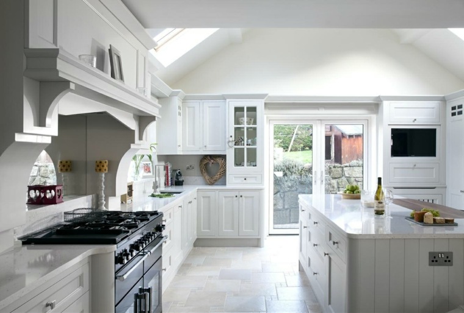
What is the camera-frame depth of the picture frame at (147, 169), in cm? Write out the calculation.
Edges: (146, 161), (146, 177)
Real span across the line of sight ≈ 21.6 cm
Span in pixels = 177 - 161 = 16 px
Focal length ≈ 350 px
Depth = focal length · real span / span in pixels = 350 · 21.6 / 16 = 472.5 cm
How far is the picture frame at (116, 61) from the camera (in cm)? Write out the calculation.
Edges: (111, 44), (116, 80)
Real span across the line of sight ≈ 24.9 cm
Span in pixels = √((116 - 111)² + (80 - 44)²) = 36 px
Depth = focal length · real span / span in pixels = 350 · 24.9 / 36 = 242.1 cm
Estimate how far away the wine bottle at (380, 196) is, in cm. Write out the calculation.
Edges: (379, 176), (379, 215)
Real span across the line of sight ≈ 31.0 cm
Span in pixels = 215 - 176 = 39 px
Depth = focal length · real span / span in pixels = 350 · 31.0 / 39 = 278.2 cm
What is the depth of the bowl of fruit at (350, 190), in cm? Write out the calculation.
Edges: (339, 192), (360, 192)
Real span across the line of sight ≈ 23.9 cm
Span in pixels = 360 - 339 = 21 px
Depth = focal length · real span / span in pixels = 350 · 23.9 / 21 = 398.3 cm
